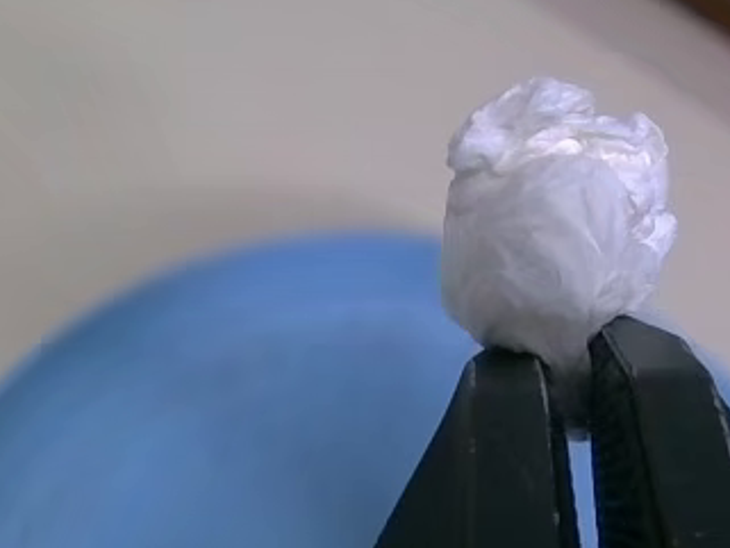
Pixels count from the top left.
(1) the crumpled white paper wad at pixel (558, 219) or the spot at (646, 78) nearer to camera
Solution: The crumpled white paper wad at pixel (558, 219).
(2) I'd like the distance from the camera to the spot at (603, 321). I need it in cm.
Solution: That's 8.9 centimeters.
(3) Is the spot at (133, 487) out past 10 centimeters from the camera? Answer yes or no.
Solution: Yes
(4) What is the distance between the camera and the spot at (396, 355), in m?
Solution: Its depth is about 0.220 meters.
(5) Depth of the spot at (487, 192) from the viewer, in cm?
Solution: The spot at (487, 192) sits about 9.5 centimeters away.
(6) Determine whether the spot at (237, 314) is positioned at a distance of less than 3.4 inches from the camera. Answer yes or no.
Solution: No
